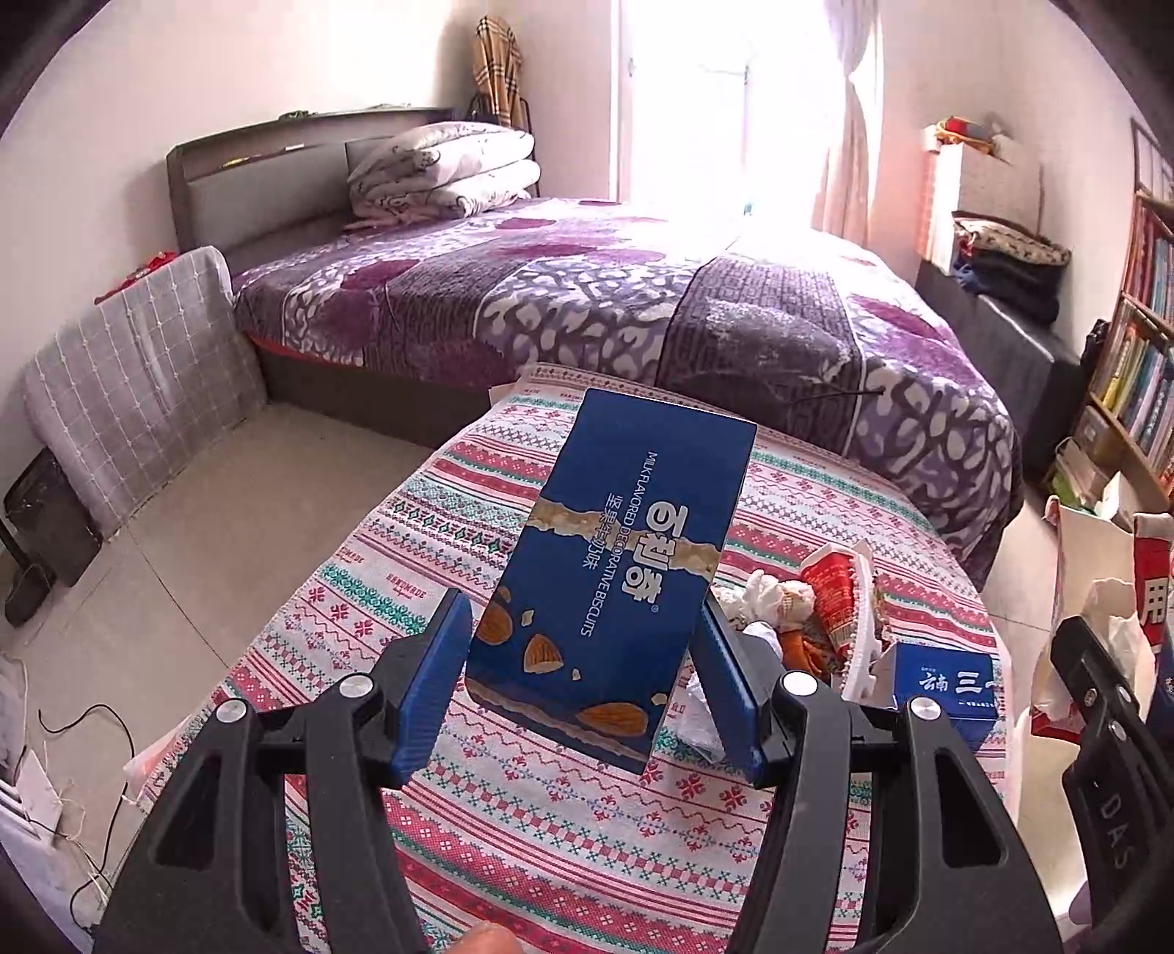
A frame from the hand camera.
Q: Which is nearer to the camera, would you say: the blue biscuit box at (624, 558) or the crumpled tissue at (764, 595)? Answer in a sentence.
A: Between the blue biscuit box at (624, 558) and the crumpled tissue at (764, 595), the lens is nearest to the blue biscuit box.
